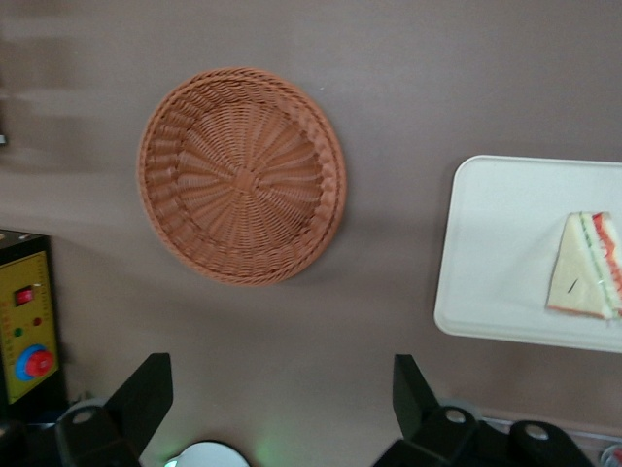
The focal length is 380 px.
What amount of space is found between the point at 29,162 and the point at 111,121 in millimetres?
166

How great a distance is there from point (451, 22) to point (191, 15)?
345 millimetres

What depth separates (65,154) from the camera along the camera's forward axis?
1.939 ft

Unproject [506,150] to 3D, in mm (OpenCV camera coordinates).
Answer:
(257, -118, 500)

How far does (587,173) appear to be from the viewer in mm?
492

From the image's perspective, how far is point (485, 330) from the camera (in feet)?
1.854

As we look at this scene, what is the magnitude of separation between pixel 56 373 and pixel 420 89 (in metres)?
0.775

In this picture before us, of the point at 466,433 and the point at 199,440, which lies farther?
the point at 199,440

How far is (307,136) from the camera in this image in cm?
51.8

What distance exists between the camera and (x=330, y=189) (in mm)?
504

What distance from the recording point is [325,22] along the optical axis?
492 millimetres

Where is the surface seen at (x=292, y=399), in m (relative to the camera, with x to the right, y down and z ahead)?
(-0.037, 0.277, 0.648)

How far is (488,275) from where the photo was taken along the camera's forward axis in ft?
1.787

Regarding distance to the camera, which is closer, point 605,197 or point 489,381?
point 605,197

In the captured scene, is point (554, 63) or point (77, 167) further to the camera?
point (77, 167)

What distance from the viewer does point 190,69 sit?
0.531 m

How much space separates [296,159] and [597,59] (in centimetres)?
39.2

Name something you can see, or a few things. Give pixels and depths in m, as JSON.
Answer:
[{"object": "tray", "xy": [497, 252], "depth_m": 0.535}]
